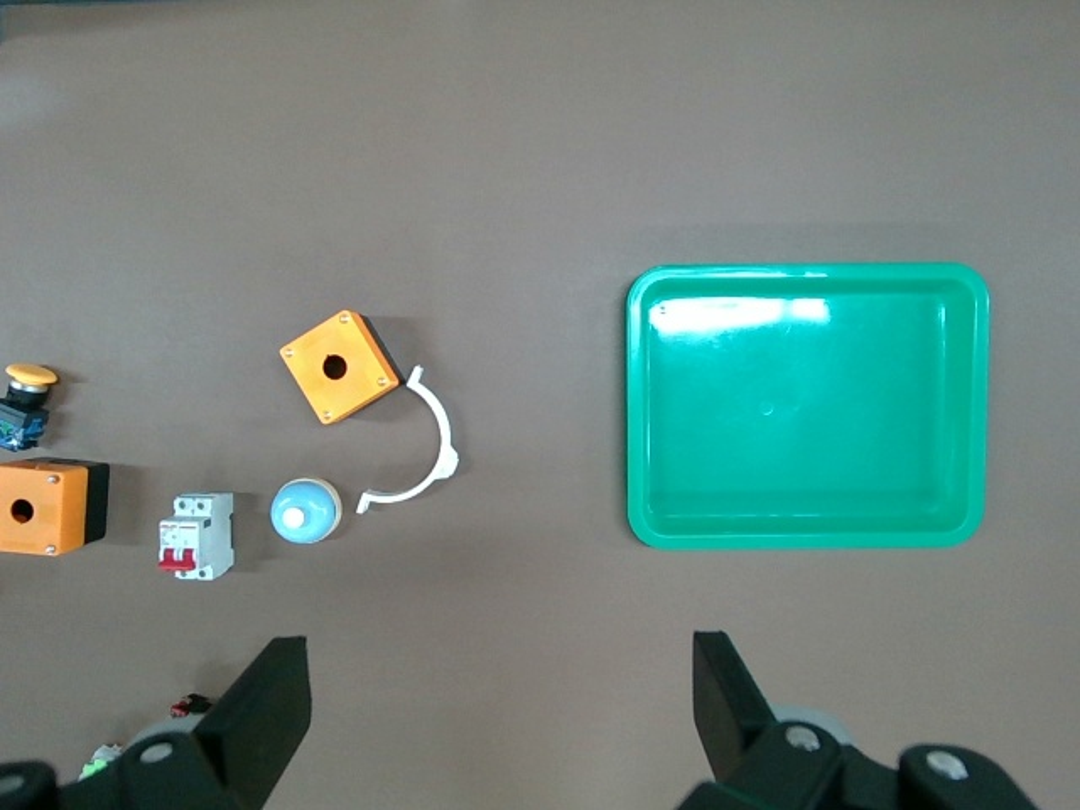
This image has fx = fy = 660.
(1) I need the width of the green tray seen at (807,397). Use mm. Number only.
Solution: 331
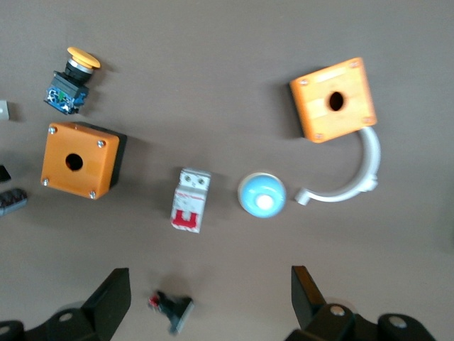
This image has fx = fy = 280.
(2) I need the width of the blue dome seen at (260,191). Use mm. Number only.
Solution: 63
